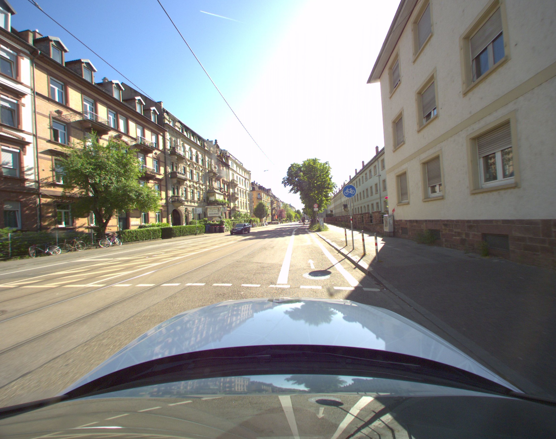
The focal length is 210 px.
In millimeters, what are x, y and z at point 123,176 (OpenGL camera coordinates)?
(-14186, 3662, -18635)

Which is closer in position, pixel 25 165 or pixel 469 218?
pixel 469 218

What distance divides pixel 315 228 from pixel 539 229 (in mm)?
22345

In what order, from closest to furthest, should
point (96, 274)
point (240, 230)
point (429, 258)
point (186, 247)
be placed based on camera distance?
point (429, 258) < point (96, 274) < point (186, 247) < point (240, 230)

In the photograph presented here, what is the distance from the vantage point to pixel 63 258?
12.2 m

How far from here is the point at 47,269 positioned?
904 centimetres

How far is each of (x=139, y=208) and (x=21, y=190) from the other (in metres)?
7.71

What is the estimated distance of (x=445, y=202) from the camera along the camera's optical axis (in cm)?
758

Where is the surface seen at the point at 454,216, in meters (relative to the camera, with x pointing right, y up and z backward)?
(5.94, 0.05, -7.16)

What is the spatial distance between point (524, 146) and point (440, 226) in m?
3.73

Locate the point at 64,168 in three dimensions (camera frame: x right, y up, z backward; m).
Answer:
(-17.92, 4.05, -17.18)

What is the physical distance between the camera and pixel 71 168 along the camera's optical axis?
14600 millimetres

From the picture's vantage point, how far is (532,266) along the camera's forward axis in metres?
4.65

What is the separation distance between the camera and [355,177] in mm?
46885

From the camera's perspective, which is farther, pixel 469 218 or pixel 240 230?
pixel 240 230

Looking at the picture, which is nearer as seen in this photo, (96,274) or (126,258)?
(96,274)

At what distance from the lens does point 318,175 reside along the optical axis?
31845 mm

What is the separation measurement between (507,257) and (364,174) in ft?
124

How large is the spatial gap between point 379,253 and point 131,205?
76.2 ft

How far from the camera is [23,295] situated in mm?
5287

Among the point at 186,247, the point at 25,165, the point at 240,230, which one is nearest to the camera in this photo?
the point at 186,247

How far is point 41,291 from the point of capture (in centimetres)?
555

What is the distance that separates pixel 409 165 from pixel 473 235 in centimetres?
486
